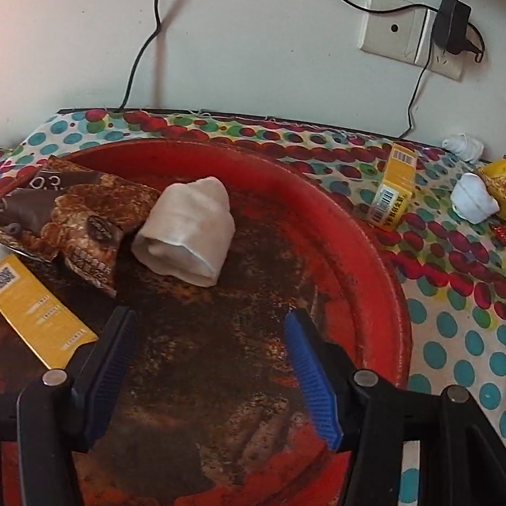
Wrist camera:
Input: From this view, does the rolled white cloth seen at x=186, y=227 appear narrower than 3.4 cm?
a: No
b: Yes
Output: a
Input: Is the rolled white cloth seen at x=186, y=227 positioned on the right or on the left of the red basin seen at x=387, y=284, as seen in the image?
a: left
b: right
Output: a
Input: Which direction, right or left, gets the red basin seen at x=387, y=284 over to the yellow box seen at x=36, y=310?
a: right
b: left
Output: b
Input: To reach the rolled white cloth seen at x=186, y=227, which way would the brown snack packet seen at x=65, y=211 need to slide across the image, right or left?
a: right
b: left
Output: a
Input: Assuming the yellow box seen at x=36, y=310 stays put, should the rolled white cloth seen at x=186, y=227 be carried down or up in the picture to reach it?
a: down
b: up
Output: a
